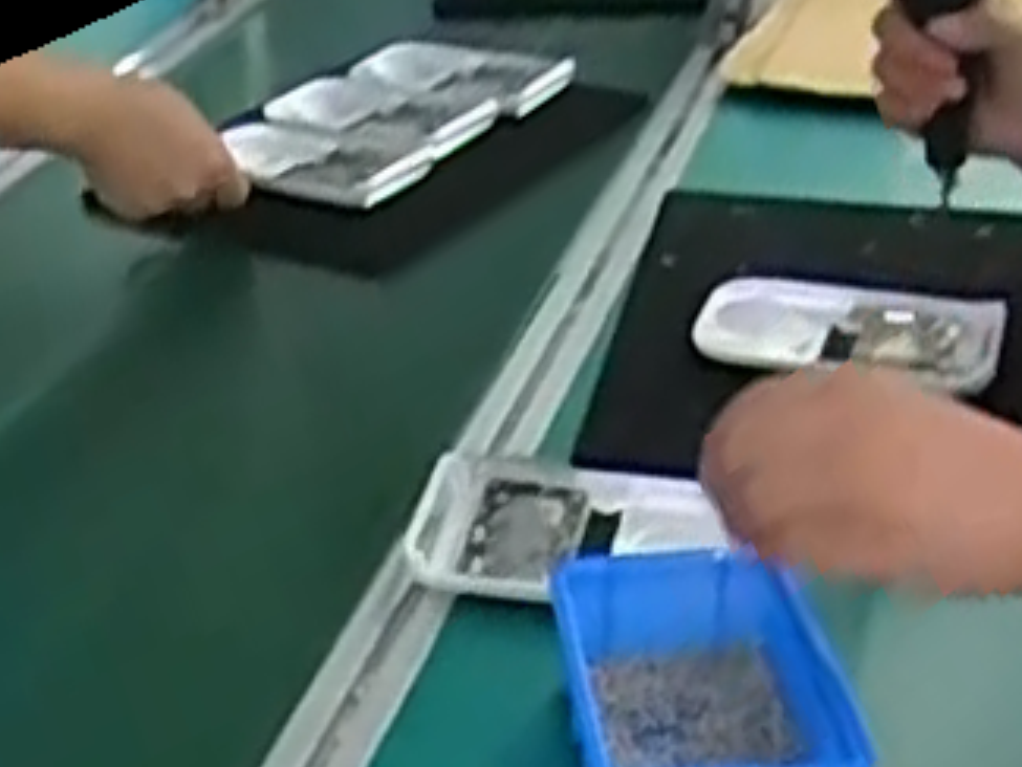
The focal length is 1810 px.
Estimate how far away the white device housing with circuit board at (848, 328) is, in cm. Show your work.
Endpoints: (694, 318), (1000, 350)
True size ≈ 16.1 cm
Size in the image = √((1000 − 694)² + (350 − 318)²) = 308 px
Depth = focal length × true size ÷ size in the image = 1810 × 16.1 ÷ 308 = 94.6 cm
